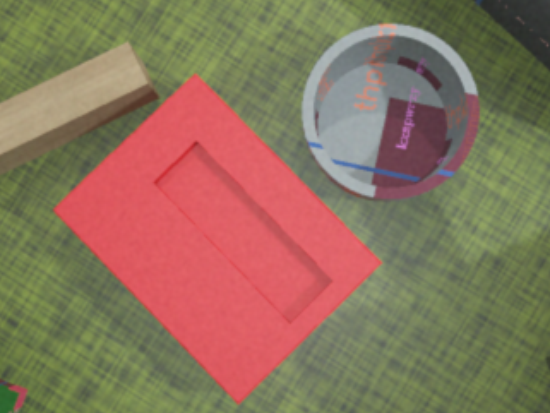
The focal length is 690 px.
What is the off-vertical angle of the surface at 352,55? approx. 4°
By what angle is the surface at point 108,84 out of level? approx. 0°
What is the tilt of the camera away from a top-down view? approx. 6°
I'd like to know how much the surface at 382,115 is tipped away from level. approx. 0°
